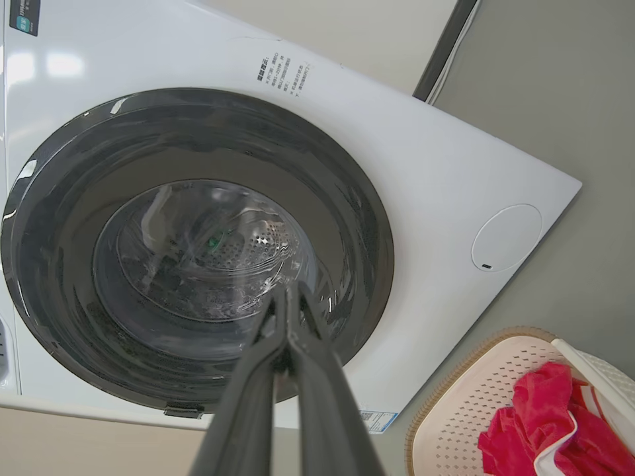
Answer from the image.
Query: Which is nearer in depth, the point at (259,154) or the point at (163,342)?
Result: The point at (259,154)
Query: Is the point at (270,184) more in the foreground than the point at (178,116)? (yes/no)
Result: No
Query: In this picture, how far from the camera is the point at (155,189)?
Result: 369 millimetres
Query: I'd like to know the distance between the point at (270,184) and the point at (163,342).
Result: 320 millimetres
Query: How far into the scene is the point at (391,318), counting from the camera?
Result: 529 millimetres
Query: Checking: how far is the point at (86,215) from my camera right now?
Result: 355 millimetres
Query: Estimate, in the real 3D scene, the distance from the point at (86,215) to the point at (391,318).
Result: 451 millimetres
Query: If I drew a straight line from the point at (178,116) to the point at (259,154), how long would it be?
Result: 91 millimetres
